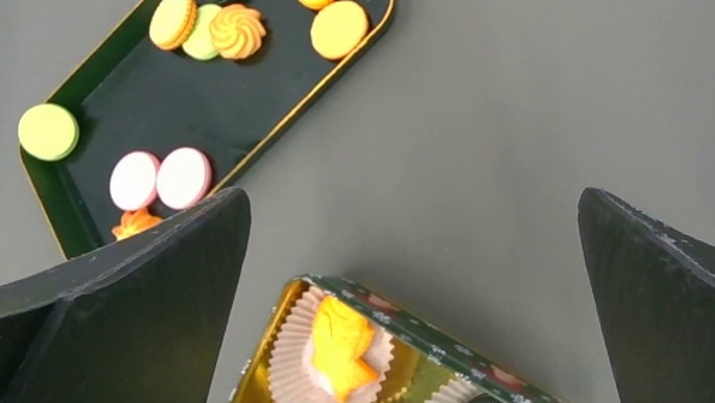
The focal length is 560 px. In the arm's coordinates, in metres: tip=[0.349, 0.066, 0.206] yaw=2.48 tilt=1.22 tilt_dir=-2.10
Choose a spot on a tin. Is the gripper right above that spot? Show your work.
Tin: pixel (399, 375)
Where the gripper would land: (528, 260)
Error right in the image ≈ -0.074 m
Error up in the image ≈ -0.063 m
Image right, in the arm's axes = (cos(yaw), sin(yaw)) = (cos(2.48), sin(2.48)) = (-0.789, 0.614)
Image up, in the arm's axes = (-sin(yaw), cos(yaw)) = (-0.614, -0.789)
Move = error right * image right + error up * image up = -0.074 * (-0.789, 0.614) + (-0.063) * (-0.614, -0.789) = (0.097, 0.004) m
Goal = tip + move = (0.349, 0.066) + (0.097, 0.004) = (0.446, 0.070) m
Length of the move = sqrt(0.097^2 + 0.004^2) = 0.097 m
Lined up (within 0.02 m)? 0.097 >= 0.02, so no
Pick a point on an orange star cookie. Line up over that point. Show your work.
Orange star cookie: pixel (345, 347)
Where the gripper would land: (528, 260)
Error right in the image ≈ -0.104 m
Error up in the image ≈ -0.048 m
Image right, in the arm's axes = (cos(yaw), sin(yaw)) = (cos(2.48), sin(2.48)) = (-0.789, 0.614)
Image up, in the arm's axes = (-sin(yaw), cos(yaw)) = (-0.614, -0.789)
Move = error right * image right + error up * image up = -0.104 * (-0.789, 0.614) + (-0.048) * (-0.614, -0.789) = (0.112, -0.026) m
Goal = tip + move = (0.349, 0.066) + (0.112, -0.026) = (0.461, 0.040) m
Length of the move = sqrt(0.112^2 + (-0.026)^2) = 0.115 m
Lined up before the move (within 0.02 m)? 0.115 >= 0.02, so no
